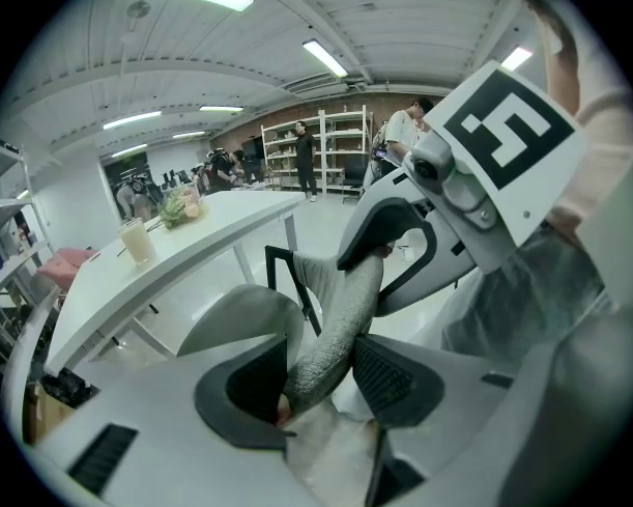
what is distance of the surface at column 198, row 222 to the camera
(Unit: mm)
368
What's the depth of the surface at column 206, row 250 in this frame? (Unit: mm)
306
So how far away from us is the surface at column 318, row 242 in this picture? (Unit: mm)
1838
